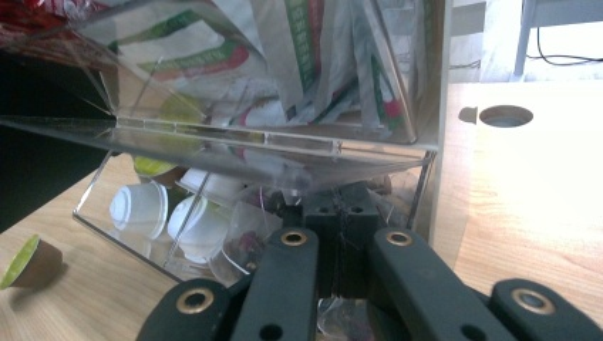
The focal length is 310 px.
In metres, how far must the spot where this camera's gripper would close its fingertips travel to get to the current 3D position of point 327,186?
0.016

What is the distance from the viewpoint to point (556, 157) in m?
0.273

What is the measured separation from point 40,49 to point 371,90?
0.629ft

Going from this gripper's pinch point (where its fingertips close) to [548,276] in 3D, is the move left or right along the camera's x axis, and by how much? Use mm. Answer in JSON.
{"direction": "right", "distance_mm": 148}

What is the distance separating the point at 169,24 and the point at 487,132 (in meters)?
0.325

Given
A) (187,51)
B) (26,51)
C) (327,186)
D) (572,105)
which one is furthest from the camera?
(572,105)

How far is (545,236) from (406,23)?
20.3 centimetres

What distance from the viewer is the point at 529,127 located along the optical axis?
0.314 meters

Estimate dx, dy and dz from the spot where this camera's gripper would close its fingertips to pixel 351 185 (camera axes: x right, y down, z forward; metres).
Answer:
(0.007, -0.002, -0.015)

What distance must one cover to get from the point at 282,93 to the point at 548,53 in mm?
2197

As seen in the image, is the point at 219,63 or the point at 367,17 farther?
the point at 219,63

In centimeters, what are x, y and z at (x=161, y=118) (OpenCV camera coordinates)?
(-10.4, -3.8, 22.9)

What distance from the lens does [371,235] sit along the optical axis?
8.1 centimetres

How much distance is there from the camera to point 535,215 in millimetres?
231

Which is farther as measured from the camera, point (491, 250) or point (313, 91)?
point (491, 250)

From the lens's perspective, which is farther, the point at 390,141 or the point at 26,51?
the point at 26,51

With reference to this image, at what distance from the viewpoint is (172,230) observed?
0.214 m

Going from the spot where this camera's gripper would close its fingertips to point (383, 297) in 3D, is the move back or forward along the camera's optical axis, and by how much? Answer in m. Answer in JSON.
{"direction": "back", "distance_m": 0.043}

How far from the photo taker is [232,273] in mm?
169

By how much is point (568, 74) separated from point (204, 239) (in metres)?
2.138

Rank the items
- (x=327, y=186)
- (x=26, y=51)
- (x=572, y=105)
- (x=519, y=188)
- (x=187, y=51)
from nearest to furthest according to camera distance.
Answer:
1. (x=327, y=186)
2. (x=187, y=51)
3. (x=26, y=51)
4. (x=519, y=188)
5. (x=572, y=105)

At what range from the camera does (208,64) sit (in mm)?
124

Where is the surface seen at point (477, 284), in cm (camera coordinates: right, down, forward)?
(11.6, 7.6, 20.2)

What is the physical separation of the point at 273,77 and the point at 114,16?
60 millimetres

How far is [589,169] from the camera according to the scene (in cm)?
25.2

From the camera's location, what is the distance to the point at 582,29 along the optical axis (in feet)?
5.345

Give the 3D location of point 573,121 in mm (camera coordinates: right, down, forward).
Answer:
(270, -48, 304)
